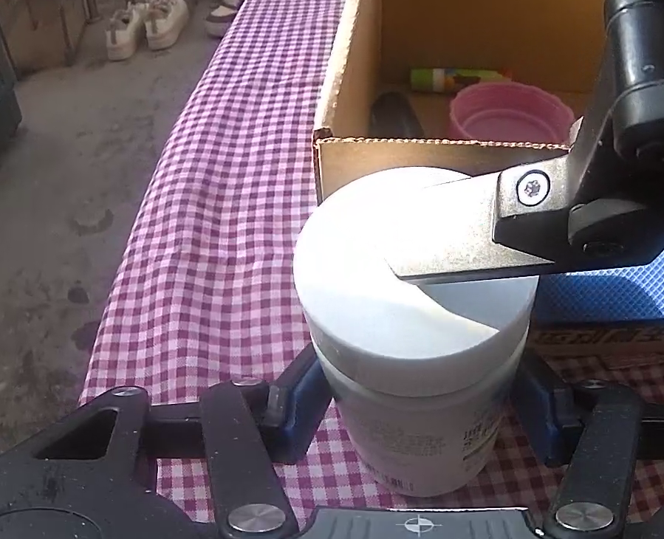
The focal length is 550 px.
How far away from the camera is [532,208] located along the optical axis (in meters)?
0.07

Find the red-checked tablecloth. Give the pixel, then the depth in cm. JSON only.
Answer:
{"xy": [213, 184], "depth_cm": 28.1}

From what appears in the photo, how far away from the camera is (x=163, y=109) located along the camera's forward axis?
1.12 meters

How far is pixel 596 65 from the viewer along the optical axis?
0.974 ft

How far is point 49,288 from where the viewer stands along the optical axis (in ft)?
2.69

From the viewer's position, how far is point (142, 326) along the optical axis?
0.23 metres

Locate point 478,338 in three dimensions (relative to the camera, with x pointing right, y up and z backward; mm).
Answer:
(25, -12, -92)

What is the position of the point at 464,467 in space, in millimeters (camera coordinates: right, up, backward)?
(34, -54, -139)

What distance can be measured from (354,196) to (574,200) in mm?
55

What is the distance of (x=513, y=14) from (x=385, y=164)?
0.697ft

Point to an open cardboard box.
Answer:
(420, 143)

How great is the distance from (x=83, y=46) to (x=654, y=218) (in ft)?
5.31

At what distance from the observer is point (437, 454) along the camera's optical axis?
0.408 feet

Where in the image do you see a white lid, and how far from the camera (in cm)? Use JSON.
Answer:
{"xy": [361, 287], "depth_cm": 10.2}

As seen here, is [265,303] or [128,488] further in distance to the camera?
[265,303]

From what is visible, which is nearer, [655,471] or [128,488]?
[128,488]

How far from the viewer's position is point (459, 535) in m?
0.06

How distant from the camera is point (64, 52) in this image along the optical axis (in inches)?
51.61

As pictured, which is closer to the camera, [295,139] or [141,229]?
[141,229]

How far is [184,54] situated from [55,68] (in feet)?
1.28
